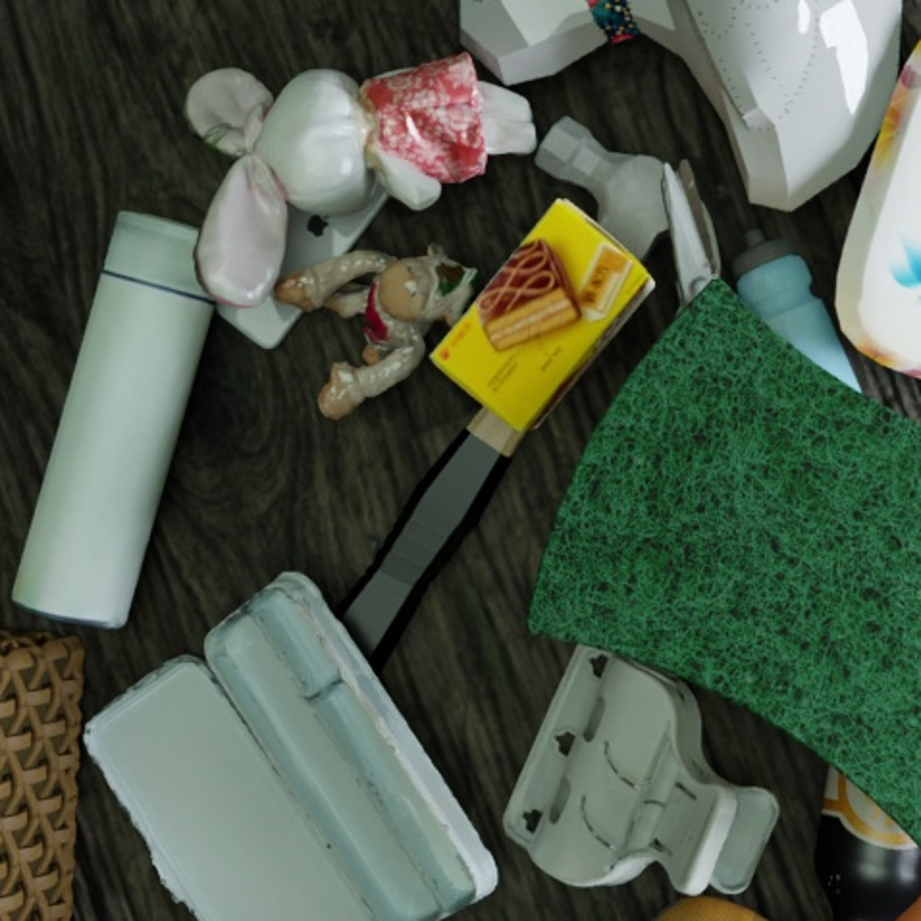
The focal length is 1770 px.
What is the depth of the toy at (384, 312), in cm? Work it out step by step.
Edges: (321, 413), (476, 272)
Physical span parallel to the image plane ~ 11.5 cm
Span in pixels = sqrt((476 - 321)**2 + (413 - 272)**2) = 210 px
Distance = focal length * physical span / span in pixels = 1770 * 11.5 / 210 = 96.9 cm
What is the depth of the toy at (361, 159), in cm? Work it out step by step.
Edges: (194, 130), (535, 130)
Physical span parallel to the image plane ~ 18.5 cm
Span in pixels = 535 - 194 = 341 px
Distance = focal length * physical span / span in pixels = 1770 * 18.5 / 341 = 96.0 cm
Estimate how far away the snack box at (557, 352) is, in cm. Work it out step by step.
Edges: (611, 236), (475, 400)
Physical span parallel to the image plane ~ 11.0 cm
Span in pixels = sqrt((611 - 475)**2 + (400 - 236)**2) = 213 px
Distance = focal length * physical span / span in pixels = 1770 * 11.0 / 213 = 91.4 cm
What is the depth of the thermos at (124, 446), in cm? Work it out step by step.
Edges: (177, 222), (64, 622)
Physical span parallel to the image plane ~ 23.4 cm
Span in pixels = sqrt((177 - 64)**2 + (622 - 222)**2) = 416 px
Distance = focal length * physical span / span in pixels = 1770 * 23.4 / 416 = 99.6 cm
